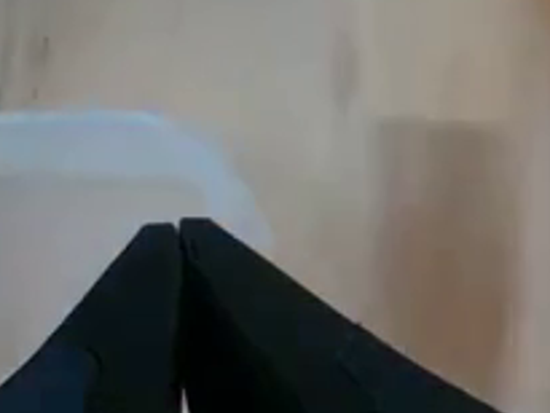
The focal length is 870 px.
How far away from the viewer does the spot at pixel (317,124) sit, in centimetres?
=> 20.5 cm
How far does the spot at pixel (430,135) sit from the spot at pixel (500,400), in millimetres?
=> 57 mm
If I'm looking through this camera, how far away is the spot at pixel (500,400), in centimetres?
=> 20.0 cm
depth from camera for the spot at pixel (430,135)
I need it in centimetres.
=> 20.2 cm
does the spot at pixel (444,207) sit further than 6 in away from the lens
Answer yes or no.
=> yes
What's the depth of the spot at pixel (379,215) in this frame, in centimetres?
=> 20.3 cm
